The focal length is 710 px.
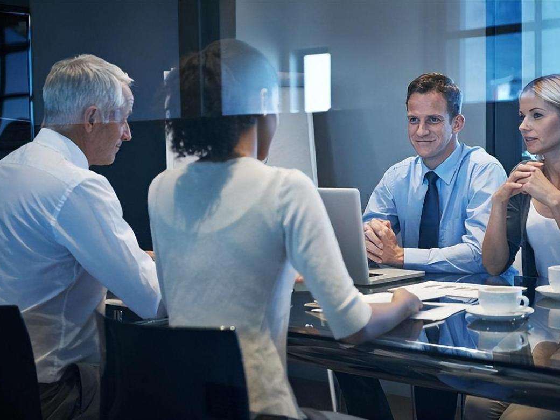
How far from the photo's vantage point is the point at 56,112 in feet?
6.13

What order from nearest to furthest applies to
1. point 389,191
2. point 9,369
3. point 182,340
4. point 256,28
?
point 182,340 < point 9,369 < point 256,28 < point 389,191

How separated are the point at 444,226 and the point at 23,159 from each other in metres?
1.40

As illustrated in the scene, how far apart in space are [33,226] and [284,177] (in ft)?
2.61

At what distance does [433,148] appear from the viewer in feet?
8.96

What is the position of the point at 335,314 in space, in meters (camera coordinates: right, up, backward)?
(0.09, -0.18, -1.22)

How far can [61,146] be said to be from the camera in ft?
5.88

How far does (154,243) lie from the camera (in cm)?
131

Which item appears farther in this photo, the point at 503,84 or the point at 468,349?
the point at 503,84

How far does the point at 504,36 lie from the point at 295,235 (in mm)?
1772

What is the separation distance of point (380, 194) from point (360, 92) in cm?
37

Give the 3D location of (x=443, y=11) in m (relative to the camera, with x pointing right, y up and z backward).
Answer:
(0.66, 0.80, -2.85)

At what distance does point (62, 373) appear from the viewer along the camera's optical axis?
179 centimetres

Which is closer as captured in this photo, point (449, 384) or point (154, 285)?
point (449, 384)

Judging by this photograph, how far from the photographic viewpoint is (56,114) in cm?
186

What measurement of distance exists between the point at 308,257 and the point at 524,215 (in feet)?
4.17

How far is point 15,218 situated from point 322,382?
2.73 ft

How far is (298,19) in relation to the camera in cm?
197

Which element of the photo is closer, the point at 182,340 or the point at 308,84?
the point at 182,340

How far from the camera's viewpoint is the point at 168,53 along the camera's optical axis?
6.63 ft

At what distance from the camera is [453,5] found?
2.89 meters

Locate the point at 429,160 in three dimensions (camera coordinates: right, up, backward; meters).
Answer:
(0.56, 0.19, -2.64)

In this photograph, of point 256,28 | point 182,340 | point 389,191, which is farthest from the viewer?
point 389,191
